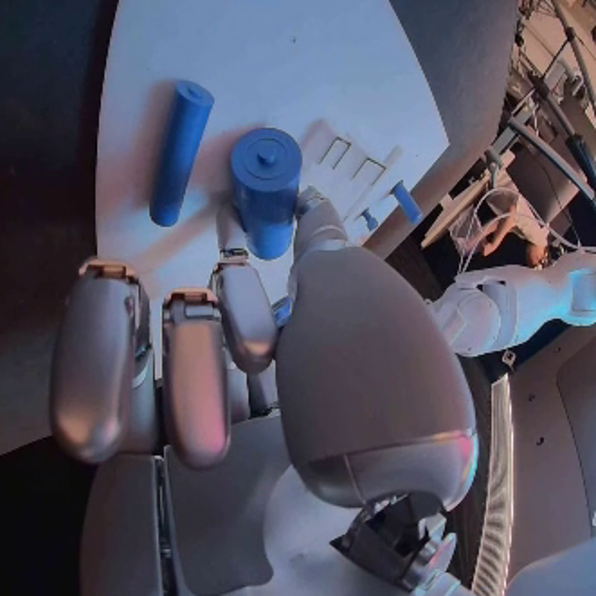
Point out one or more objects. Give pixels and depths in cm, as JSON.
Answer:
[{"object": "board", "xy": [278, 4], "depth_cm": 6.2}]

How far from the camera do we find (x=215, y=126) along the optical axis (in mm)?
89

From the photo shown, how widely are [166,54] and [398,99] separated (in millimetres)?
159

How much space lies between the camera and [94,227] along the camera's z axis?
0.287 ft

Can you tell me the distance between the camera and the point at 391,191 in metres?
0.27

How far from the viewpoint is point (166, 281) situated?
15.3 cm

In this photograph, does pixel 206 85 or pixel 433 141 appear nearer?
pixel 206 85

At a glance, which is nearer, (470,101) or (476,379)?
(470,101)

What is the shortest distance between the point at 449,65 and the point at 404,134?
0.07 m

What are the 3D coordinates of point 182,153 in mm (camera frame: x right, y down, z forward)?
(-41, -41, 74)

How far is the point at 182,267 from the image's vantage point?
6.00 inches

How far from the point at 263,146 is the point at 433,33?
0.459 ft

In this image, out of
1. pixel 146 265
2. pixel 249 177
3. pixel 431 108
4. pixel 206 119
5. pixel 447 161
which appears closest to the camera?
pixel 206 119

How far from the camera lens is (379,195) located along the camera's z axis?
0.833 ft

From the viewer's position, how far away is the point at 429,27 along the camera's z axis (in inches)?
4.09

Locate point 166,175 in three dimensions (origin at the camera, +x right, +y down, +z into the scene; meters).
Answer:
(-0.050, -0.037, 0.079)

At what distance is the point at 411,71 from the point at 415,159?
13.8cm

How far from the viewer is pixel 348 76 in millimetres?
107
